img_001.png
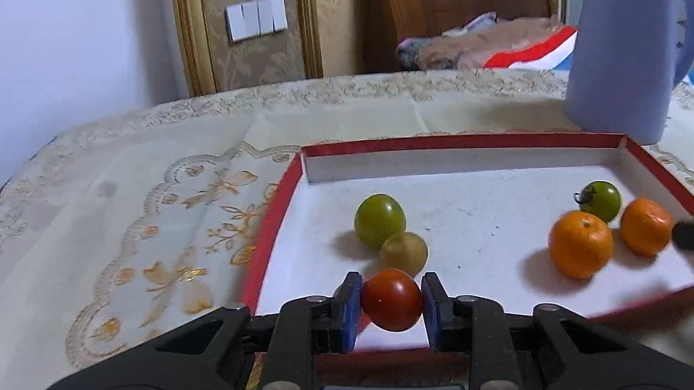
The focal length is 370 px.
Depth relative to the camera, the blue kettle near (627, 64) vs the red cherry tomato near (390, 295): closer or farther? farther
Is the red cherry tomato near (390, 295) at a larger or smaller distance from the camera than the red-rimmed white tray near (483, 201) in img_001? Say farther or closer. closer
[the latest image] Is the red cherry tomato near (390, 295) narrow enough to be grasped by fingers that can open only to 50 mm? yep
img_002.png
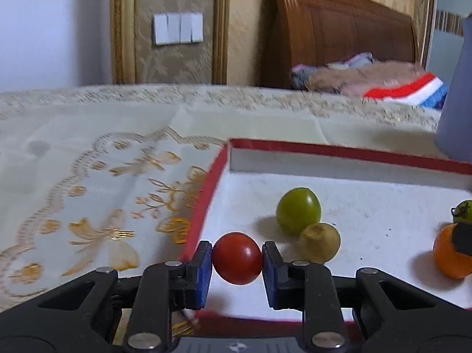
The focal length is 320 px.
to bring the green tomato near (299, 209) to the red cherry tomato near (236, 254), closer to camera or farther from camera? closer
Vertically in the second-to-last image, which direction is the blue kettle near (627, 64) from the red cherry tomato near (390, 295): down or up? up
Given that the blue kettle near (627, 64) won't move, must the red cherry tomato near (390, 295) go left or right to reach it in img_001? right
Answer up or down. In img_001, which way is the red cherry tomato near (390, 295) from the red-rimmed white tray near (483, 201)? down
